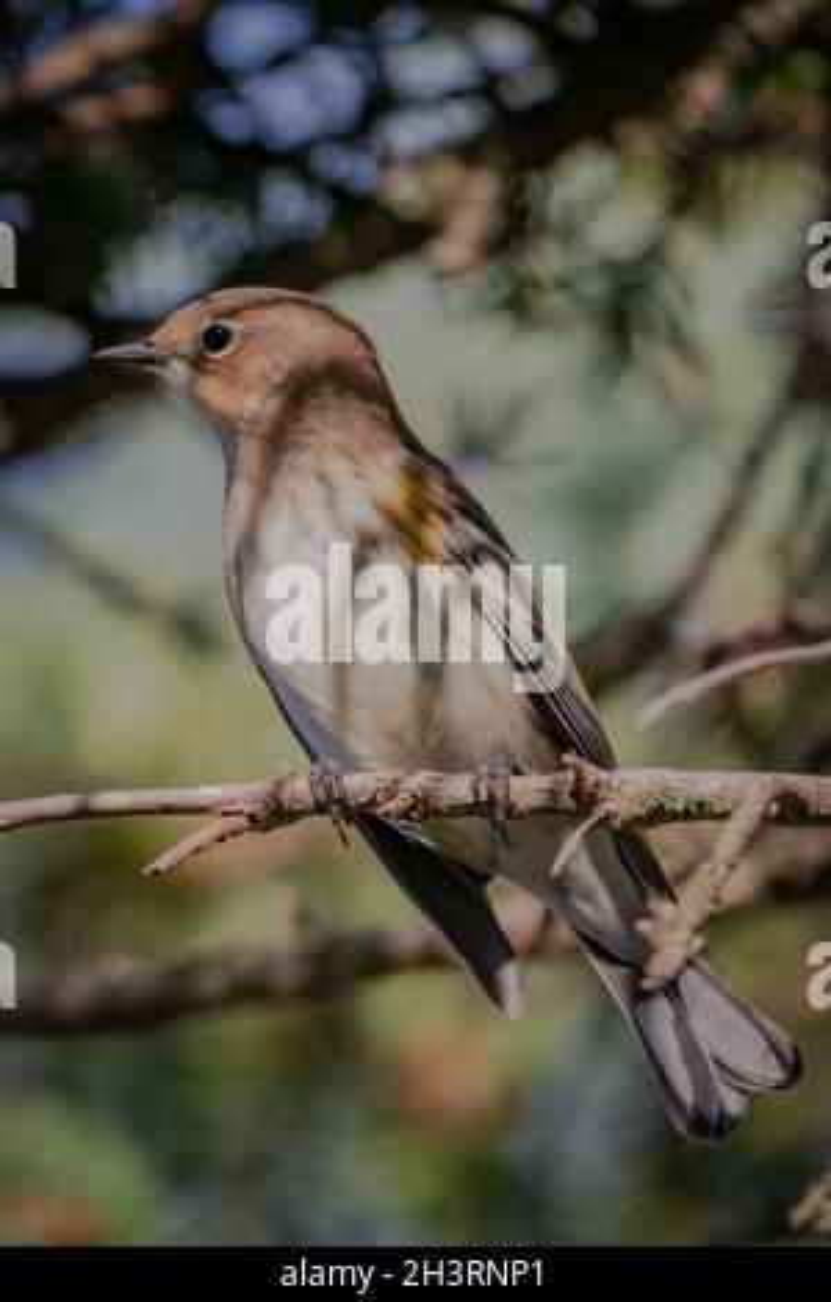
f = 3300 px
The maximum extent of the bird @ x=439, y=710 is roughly 4.9 in.
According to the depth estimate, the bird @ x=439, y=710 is 16.4 in from the camera.
